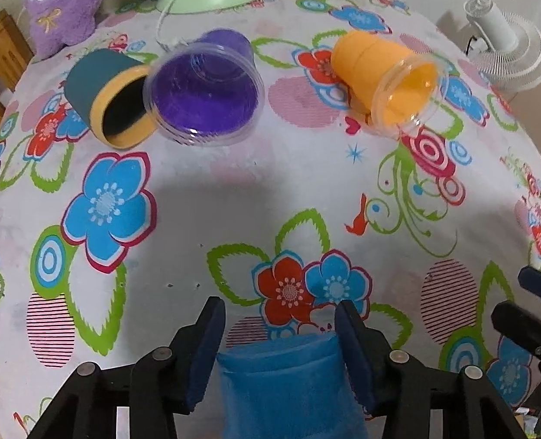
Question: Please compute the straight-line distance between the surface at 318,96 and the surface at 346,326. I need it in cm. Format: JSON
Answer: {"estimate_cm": 18.5}

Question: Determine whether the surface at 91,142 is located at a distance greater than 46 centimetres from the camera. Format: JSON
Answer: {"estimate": false}

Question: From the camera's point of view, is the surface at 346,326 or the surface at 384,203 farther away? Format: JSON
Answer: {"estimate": "surface at 384,203"}

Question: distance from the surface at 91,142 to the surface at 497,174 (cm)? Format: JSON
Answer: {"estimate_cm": 38.2}

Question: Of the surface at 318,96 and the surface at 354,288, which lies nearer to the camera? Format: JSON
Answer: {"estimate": "surface at 354,288"}

